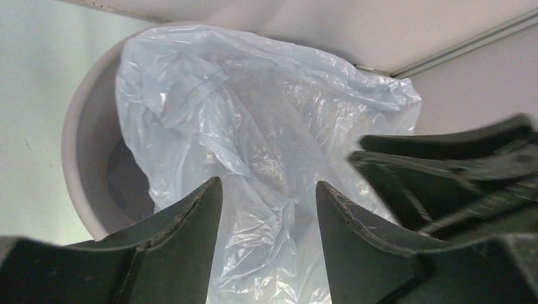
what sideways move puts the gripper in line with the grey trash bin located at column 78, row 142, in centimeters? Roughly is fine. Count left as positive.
+15
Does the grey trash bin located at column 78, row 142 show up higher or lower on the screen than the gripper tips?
higher
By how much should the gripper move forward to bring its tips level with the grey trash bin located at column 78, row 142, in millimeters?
59
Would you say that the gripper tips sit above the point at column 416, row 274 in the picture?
yes
